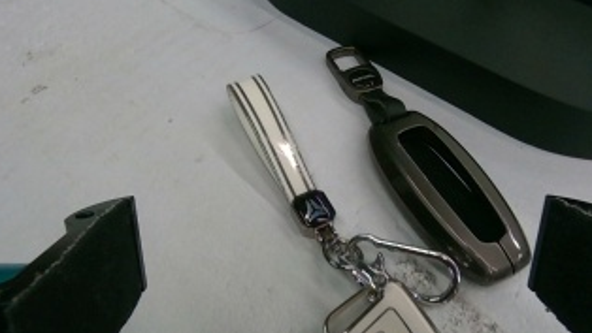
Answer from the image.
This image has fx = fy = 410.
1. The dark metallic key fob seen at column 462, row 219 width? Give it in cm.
I'd put it at 3.7 cm.
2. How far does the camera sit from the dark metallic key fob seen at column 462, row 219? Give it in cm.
That's 16.5 cm.
